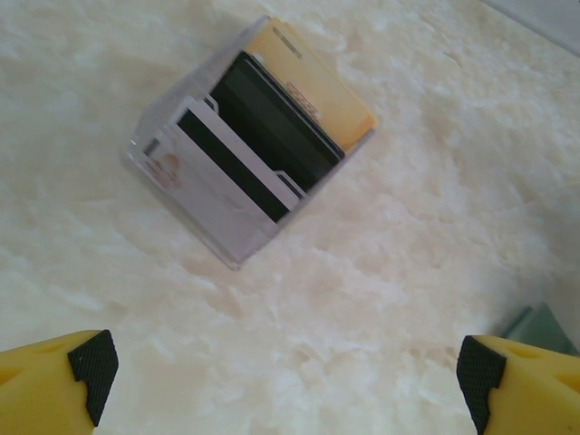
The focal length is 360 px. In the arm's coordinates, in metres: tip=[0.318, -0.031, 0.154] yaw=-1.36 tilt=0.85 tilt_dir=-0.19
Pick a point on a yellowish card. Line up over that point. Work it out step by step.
Yellowish card: at (285, 54)
Going straight down, the gripper lands at: (191, 340)
Error right in the image ≈ 0.032 m
Error up in the image ≈ 0.171 m
Image right, in the arm's axes = (cos(yaw), sin(yaw)) = (cos(-1.36), sin(-1.36)) = (0.209, -0.978)
Image up, in the arm's axes = (-sin(yaw), cos(yaw)) = (0.978, 0.209)
Move = error right × image right + error up × image up = 0.032 × (0.209, -0.978) + 0.171 × (0.978, 0.209) = (0.174, 0.004) m
New position = tip + move = (0.318, -0.031) + (0.174, 0.004) = (0.492, -0.027) m
Length of the move = √(0.174² + 0.004²) = 0.174 m
Already lined up (within 0.02 m)? 0.174 ≥ 0.02, so no
